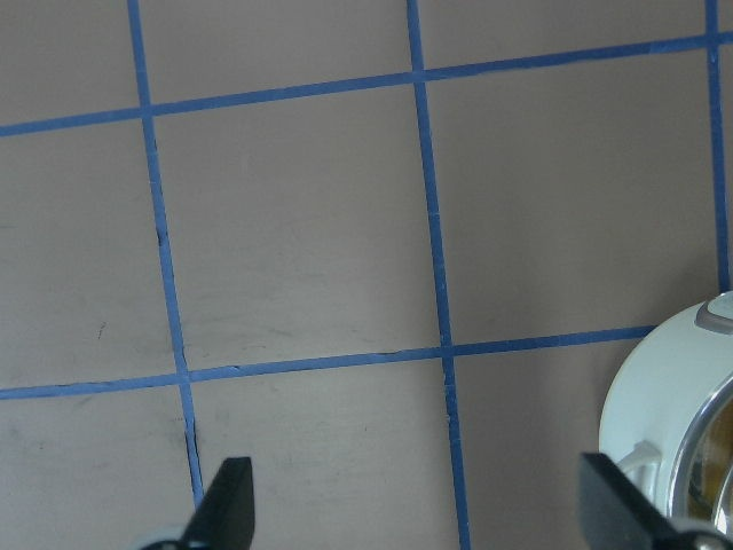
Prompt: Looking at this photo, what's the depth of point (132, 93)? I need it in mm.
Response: approximately 459 mm

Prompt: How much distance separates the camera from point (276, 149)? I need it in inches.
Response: approximately 18.0 in

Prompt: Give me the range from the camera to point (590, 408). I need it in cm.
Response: approximately 46.2 cm

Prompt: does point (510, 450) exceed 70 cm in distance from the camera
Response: no

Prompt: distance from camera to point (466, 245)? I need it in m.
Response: approximately 0.456 m

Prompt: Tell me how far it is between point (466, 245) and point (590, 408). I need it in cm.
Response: approximately 17.9 cm

